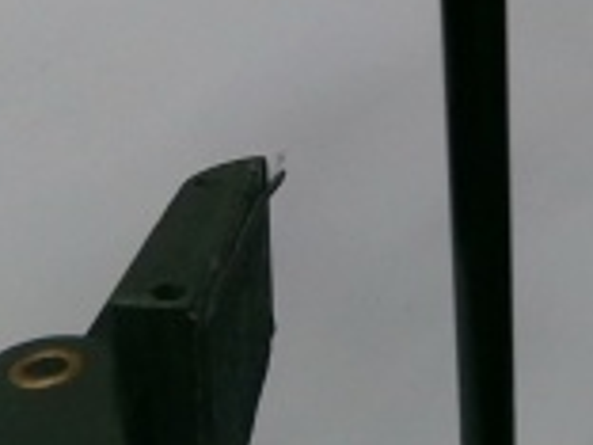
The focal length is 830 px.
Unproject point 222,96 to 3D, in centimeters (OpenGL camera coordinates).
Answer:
(-2.8, 4.8, -31.6)

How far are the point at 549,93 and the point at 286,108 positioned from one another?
9.9cm

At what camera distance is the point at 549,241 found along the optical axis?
256mm

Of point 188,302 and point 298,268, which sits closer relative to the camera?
point 188,302

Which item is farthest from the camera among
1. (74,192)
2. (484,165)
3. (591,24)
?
(591,24)

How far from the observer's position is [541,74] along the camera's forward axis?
308 millimetres

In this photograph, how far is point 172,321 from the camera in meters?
0.075

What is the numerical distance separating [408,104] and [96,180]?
0.115m

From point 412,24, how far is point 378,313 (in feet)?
0.472

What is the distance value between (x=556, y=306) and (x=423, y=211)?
0.054 metres

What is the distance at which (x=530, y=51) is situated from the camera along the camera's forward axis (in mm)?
318

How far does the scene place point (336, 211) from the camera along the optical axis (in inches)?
10.76

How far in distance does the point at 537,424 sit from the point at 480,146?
16.4 centimetres

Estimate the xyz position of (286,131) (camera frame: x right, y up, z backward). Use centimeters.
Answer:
(-0.3, 3.3, -30.0)

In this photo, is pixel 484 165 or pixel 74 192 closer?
pixel 484 165

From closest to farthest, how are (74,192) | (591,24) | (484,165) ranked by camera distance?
(484,165) < (74,192) < (591,24)

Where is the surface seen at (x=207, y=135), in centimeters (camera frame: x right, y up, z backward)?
(-3.2, 3.2, -30.3)

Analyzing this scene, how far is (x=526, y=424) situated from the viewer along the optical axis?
21.7 centimetres

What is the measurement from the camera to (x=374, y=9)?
345mm

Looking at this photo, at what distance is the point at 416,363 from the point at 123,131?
0.469ft

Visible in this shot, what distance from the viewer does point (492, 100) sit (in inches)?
2.78

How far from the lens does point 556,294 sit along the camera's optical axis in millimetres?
243
